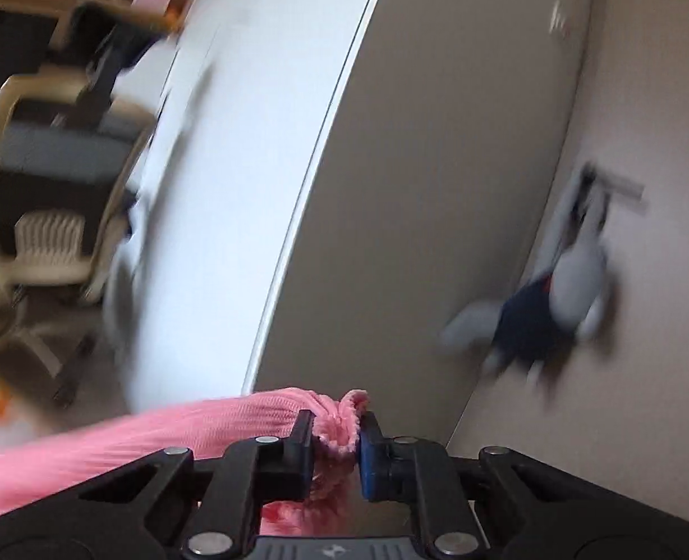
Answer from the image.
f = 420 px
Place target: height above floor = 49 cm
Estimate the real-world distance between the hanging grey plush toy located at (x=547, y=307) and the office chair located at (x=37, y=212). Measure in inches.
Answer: 45.5 in
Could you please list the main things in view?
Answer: A gripper holding some cloth, a grey plush toy, an office chair and some large plain panels are in view.
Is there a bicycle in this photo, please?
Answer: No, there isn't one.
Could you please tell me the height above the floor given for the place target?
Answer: The place target's height above the floor is given as 49 cm.
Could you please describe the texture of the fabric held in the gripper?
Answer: Finely ribbed and bunched up.
